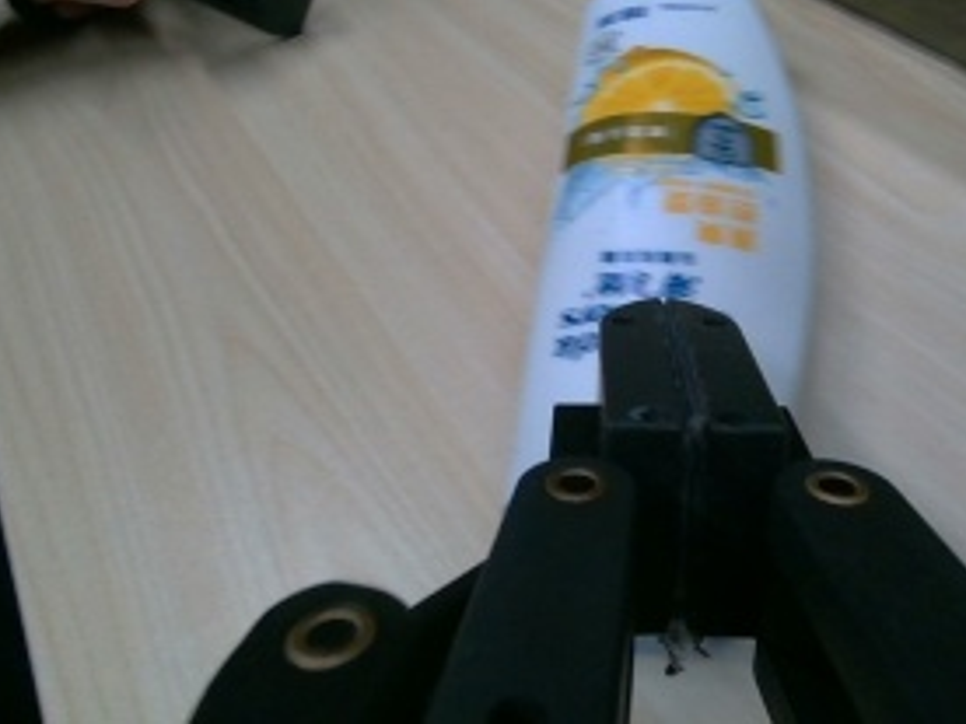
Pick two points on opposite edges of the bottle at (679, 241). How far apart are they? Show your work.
Real size ≈ 5.9 cm
Opposite edges: (552, 224), (815, 261)
Size in pixels = sqrt((815 - 552)^2 + (261 - 224)^2) = 266 px
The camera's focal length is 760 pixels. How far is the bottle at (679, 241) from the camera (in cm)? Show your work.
Distance from the camera = focal length * real size / size in pixels = 760 * 5.9 / 266 = 16.9 cm
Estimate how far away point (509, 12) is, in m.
0.272
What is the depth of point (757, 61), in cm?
19.1
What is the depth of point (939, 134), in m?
0.202
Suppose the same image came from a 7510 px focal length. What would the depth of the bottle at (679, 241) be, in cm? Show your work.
Distance from the camera = focal length * real size / size in pixels = 7510 * 5.9 / 266 = 166.6 cm
